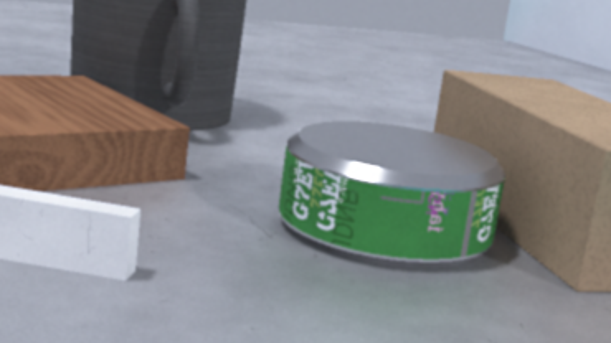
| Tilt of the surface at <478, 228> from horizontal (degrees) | 90 deg |
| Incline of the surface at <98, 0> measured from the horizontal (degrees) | 89 deg |
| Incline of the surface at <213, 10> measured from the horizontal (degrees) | 89 deg |
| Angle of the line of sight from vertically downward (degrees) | 75 deg |
